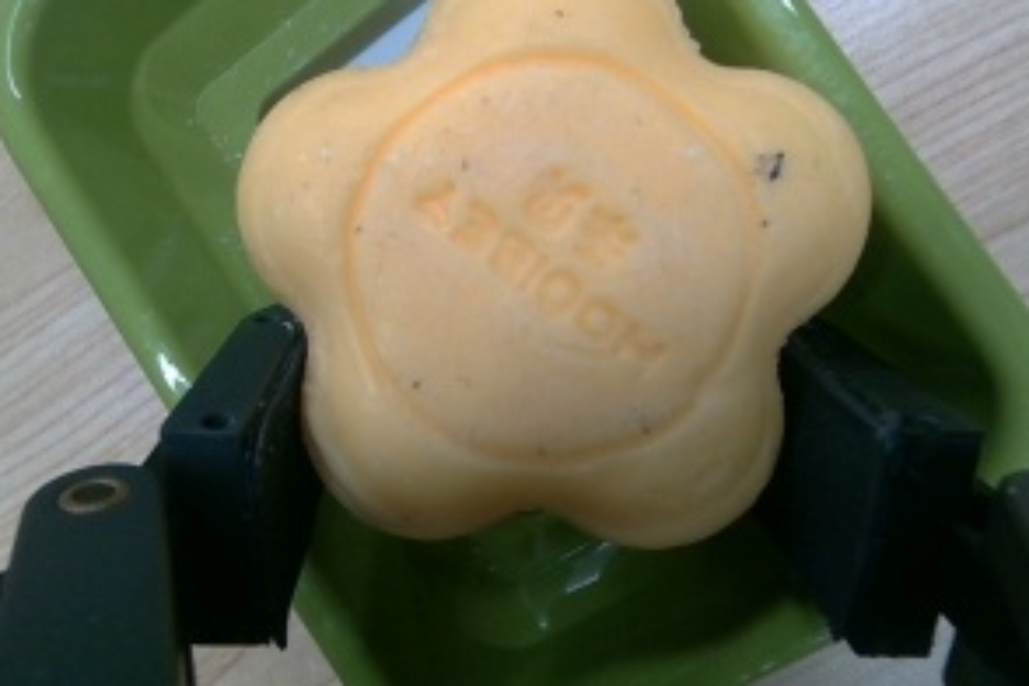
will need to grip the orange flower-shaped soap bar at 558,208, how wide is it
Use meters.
0.056 meters
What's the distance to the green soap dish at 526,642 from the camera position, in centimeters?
11.4 centimeters
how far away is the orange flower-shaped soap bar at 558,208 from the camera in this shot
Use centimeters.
6.3 centimeters
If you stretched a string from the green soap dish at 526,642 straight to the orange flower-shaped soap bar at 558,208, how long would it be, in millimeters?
76 millimeters
